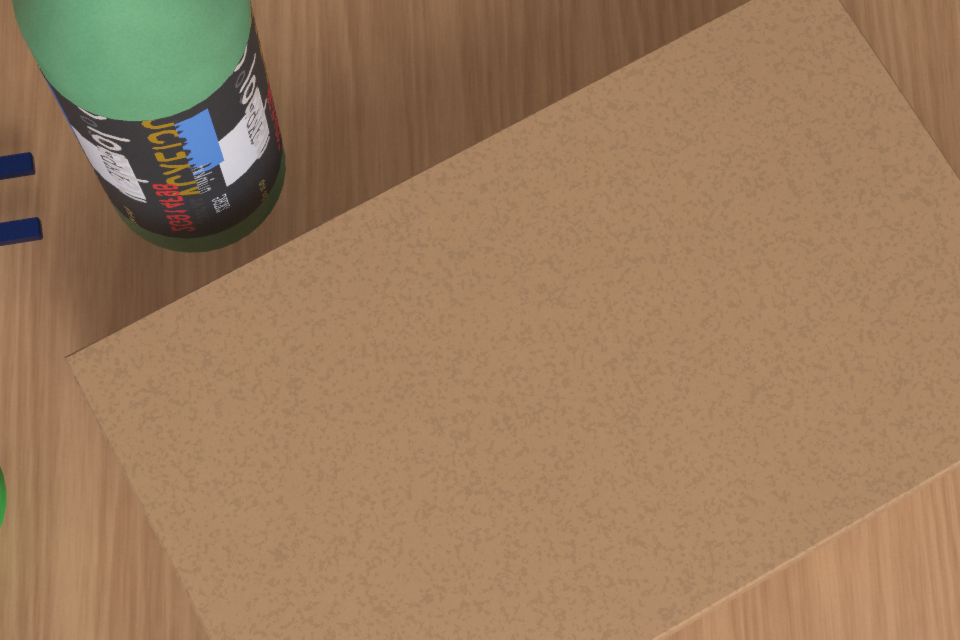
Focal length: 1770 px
For the log: distance between the spot at pixel (321, 225) and the spot at pixel (323, 355)?
a: 7.1 cm
b: 3.9 cm
c: 12.9 cm
b
whether the spot at pixel (50, 109) is farther from the viewer than the spot at pixel (473, 432)
a: No
b: Yes
b
What's the distance from my viewpoint to the spot at pixel (651, 185)?
a: 148.9 cm
b: 74.0 cm
c: 105.0 cm
d: 52.2 cm
d
What distance separates the spot at pixel (530, 243) from the camera?
a: 32.4 cm
b: 51.6 cm
b
Judge whether the spot at pixel (323, 355) lies more than 25 cm away from the camera.
a: Yes
b: No
a
Depth of the spot at pixel (431, 325) from the viewer?
a: 24.4 cm
b: 50.9 cm
c: 106.1 cm
b
Where along the depth axis is the spot at pixel (321, 225), counting from the camera?
a: 33.5 cm
b: 51.6 cm
b
